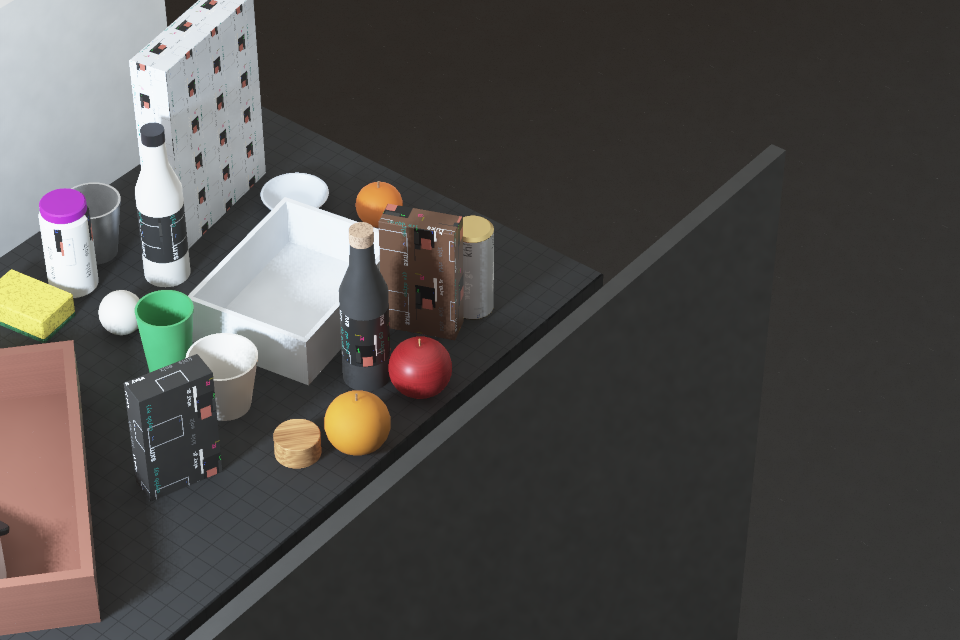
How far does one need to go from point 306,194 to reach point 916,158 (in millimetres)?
1995

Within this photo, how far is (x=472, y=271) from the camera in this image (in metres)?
3.093

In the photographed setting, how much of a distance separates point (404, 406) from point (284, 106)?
219.2 centimetres

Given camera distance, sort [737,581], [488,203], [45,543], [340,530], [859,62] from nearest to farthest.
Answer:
1. [340,530]
2. [45,543]
3. [737,581]
4. [488,203]
5. [859,62]

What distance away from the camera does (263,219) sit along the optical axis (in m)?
3.194

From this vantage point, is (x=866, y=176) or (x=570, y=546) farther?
(x=866, y=176)

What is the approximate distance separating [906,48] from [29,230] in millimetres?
2400

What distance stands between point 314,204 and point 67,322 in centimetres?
38.7

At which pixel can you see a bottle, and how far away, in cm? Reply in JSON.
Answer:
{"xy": [161, 213], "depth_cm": 312.2}

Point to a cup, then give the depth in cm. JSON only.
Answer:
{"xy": [229, 371], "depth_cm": 303.8}

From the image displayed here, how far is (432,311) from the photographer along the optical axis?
10.165ft

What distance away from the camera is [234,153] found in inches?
129.42

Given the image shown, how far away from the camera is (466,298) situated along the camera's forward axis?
122.97 inches

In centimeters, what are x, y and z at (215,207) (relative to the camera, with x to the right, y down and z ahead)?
(-35.2, -15.0, 328.8)

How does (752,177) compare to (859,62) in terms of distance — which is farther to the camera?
(859,62)

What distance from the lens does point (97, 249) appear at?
3.215 metres

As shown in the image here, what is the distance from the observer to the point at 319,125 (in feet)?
16.649

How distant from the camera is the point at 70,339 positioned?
122.92 inches

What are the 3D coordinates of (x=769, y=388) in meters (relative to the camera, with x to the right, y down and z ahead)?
(0.524, 0.124, 4.463)
